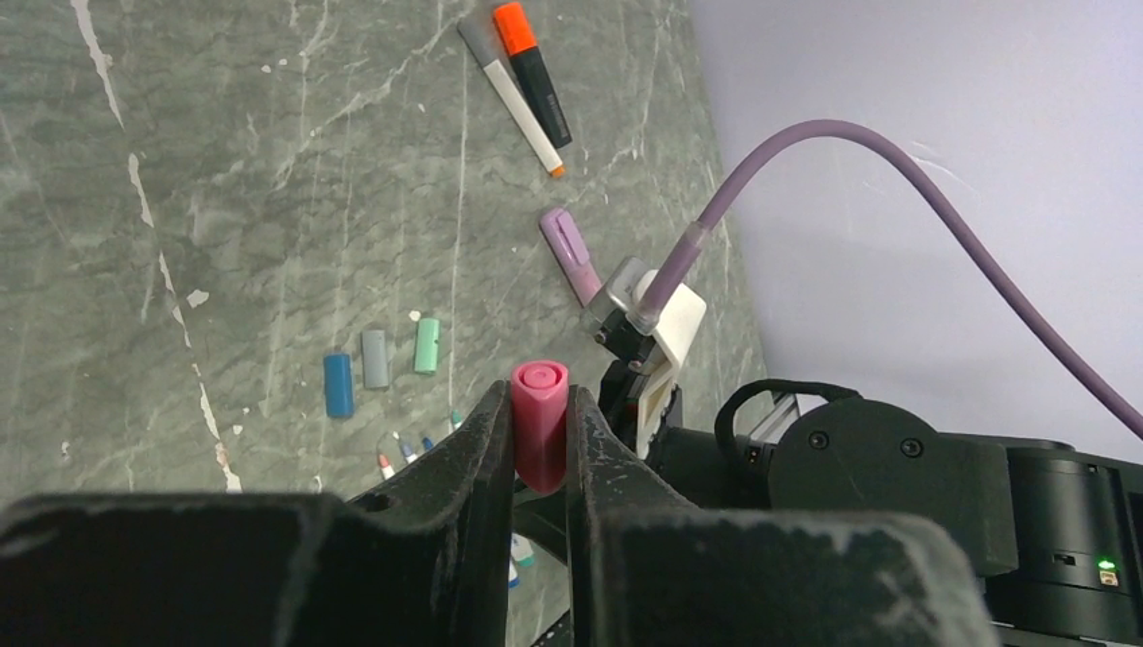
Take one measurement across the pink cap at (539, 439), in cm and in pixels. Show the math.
True size ≈ 3.1 cm
Opposite edges: (539, 360), (539, 492)
Size in the image = 492 − 360 = 132 px
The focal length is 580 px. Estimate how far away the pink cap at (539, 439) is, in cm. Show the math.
Depth = focal length × true size ÷ size in the image = 580 × 3.1 ÷ 132 = 13.6 cm
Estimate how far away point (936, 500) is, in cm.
17.4
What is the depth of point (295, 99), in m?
0.298
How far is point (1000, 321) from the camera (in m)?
0.612
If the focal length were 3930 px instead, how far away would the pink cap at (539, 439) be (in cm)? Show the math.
Depth = focal length × true size ÷ size in the image = 3930 × 3.1 ÷ 132 = 92.3 cm
